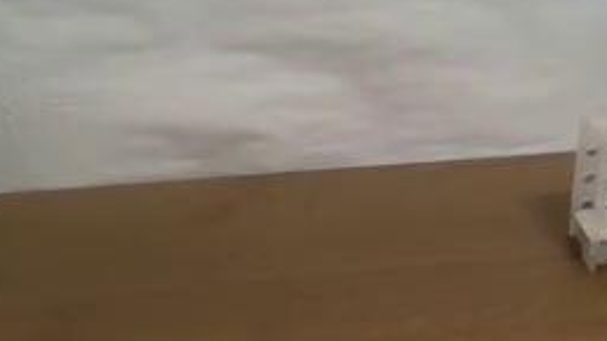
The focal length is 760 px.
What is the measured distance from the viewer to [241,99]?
0.618 metres

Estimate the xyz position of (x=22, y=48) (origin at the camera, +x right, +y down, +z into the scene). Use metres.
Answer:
(-0.211, -0.090, 0.600)

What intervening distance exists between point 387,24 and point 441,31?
0.042 metres

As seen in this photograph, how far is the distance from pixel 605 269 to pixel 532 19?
0.217 m

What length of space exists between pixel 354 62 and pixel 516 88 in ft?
0.435

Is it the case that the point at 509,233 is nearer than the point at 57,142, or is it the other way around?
the point at 509,233

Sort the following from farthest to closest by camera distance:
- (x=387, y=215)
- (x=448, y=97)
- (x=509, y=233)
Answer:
(x=448, y=97)
(x=387, y=215)
(x=509, y=233)

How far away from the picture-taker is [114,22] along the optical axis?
592mm

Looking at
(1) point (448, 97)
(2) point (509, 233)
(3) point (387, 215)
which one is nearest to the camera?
(2) point (509, 233)

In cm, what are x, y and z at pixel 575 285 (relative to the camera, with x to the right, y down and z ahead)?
(16.7, 7.0, 45.2)

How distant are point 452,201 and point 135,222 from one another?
0.239m

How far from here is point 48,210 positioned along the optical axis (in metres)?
0.609

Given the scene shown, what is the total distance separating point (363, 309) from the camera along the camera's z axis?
447mm

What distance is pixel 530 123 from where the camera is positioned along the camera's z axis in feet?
2.054

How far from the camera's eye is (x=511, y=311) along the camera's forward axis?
43.2cm

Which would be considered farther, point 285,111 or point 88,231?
point 285,111

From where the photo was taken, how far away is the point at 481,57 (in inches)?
23.78

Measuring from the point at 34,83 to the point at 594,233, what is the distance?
42.8 cm

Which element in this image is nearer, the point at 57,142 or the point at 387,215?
the point at 387,215

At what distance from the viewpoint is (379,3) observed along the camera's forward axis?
587 millimetres

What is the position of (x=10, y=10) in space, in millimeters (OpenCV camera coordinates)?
(-214, -116, 589)

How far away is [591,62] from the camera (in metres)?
0.606

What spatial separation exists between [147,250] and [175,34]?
169 millimetres
